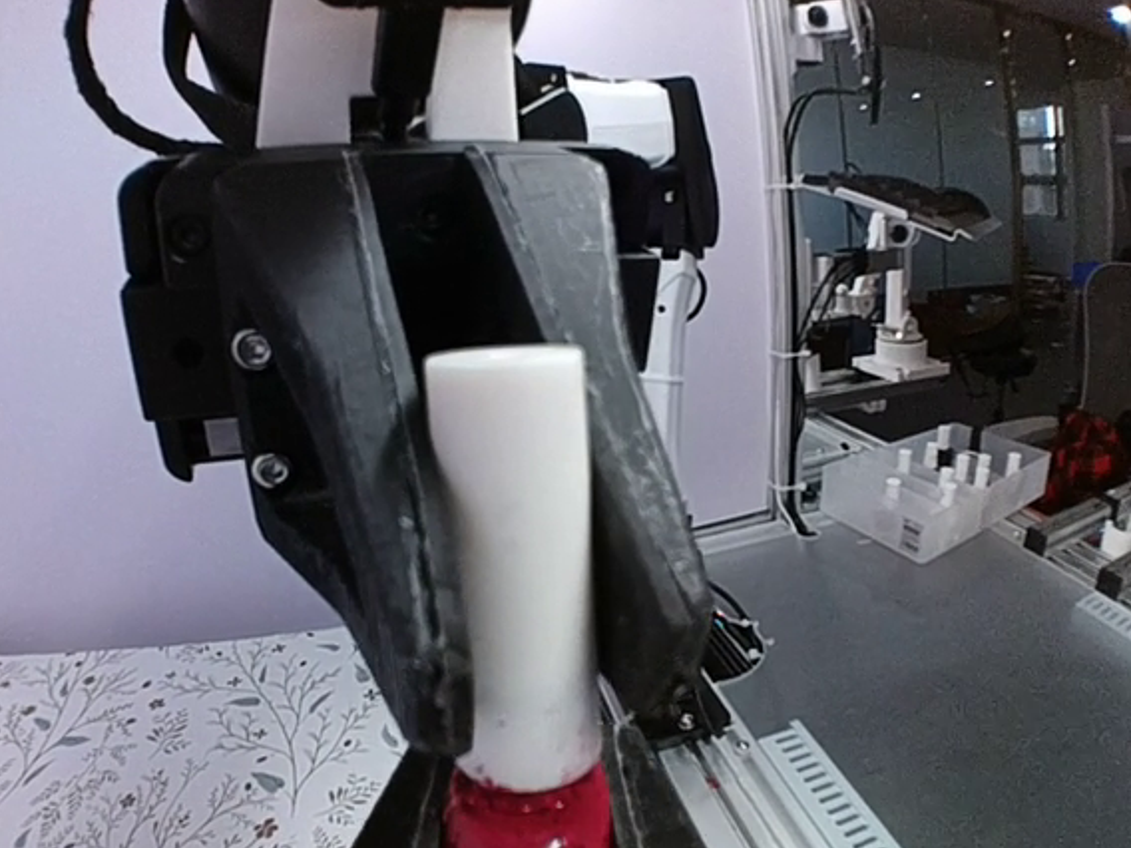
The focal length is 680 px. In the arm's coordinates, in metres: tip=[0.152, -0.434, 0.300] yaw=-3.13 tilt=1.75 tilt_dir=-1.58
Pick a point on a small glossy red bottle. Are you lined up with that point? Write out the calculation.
Small glossy red bottle: at (514, 845)
Going straight down, the gripper lands: below the image
Offset right in the image ≈ 0.001 m
Offset up in the image ≈ -0.030 m (as if seen from straight overhead; perspective puts the point's pixel above the landing spot)
Image right, in the arm's axes = (cos(yaw), sin(yaw)) = (cos(-3.13), sin(-3.13)) = (-1.000, -0.012)
Image up, in the arm's axes = (-sin(yaw), cos(yaw)) = (0.012, -1.000)
Move = offset right · image right + offset up · image up = 0.001 · (-1.000, -0.012) + (-0.030) · (0.012, -1.000) = (-0.001, 0.030) m
New position = tip + move = (0.152, -0.434) + (-0.001, 0.030) = (0.151, -0.404) m
Distance to move = √((-0.001)² + 0.030²) = 0.030 m
Lined up (within 0.02 m)? 0.030 ≥ 0.02, so no
